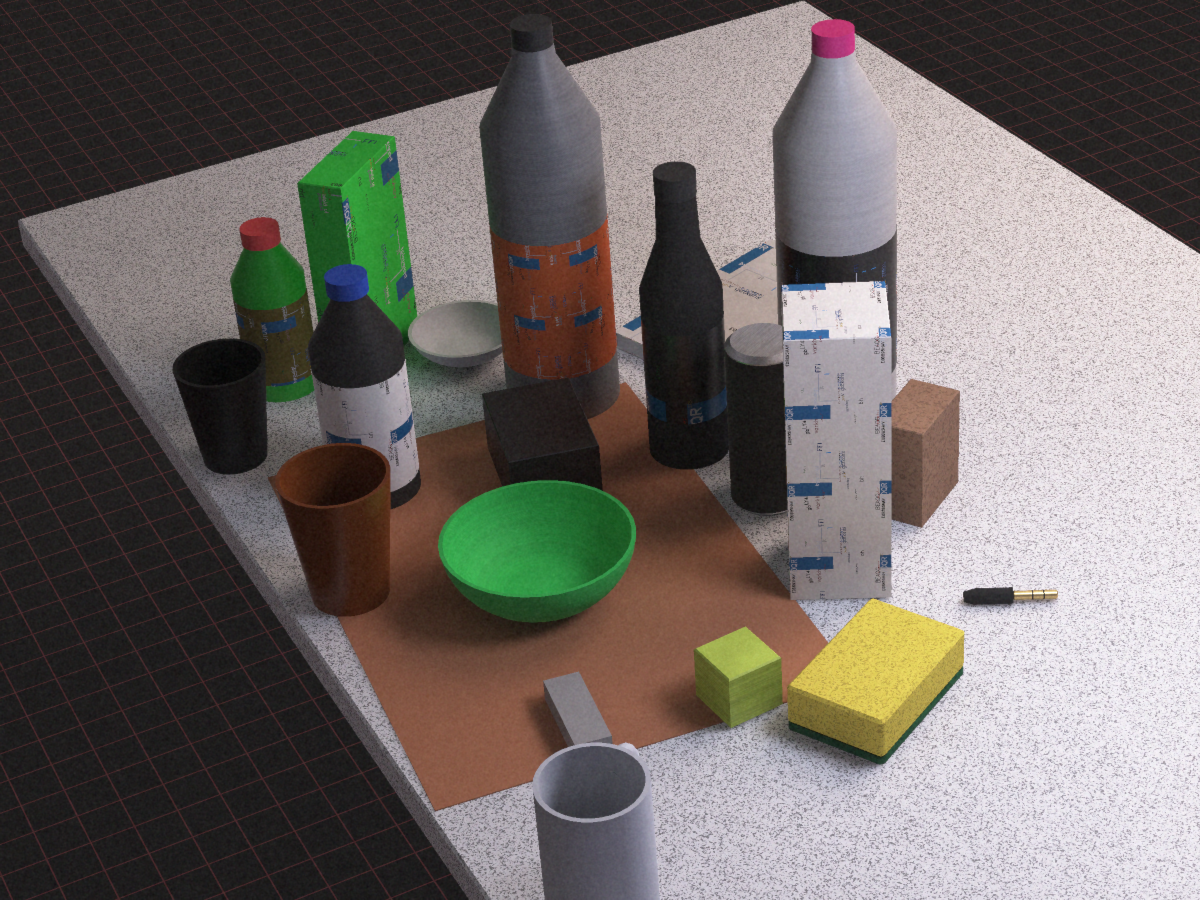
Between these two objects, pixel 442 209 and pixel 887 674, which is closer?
pixel 887 674

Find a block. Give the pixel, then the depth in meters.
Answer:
[575,710], 1.561 meters

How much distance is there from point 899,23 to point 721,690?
266.4 cm

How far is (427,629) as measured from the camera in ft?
5.469

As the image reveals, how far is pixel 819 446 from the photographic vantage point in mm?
1595

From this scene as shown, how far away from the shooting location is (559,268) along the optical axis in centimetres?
179.3

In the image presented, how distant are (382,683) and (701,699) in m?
0.213

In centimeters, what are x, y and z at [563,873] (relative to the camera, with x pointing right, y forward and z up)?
(-2.0, 136.1, -23.5)

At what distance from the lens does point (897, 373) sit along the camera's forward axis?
74.71 inches

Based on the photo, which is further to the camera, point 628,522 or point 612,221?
point 612,221

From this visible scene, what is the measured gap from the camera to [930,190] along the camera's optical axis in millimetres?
2141

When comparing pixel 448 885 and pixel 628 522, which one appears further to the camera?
pixel 448 885

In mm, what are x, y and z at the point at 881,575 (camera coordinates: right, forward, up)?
(190, 1651, -85)

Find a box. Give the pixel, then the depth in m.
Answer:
(541, 435), 1.766 m

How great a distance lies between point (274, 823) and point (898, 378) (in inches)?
37.40

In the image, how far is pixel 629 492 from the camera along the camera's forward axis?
178.6 centimetres

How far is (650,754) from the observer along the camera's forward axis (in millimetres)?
1546

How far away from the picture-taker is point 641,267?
2.062 meters

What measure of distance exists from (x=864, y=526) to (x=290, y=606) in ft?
1.318
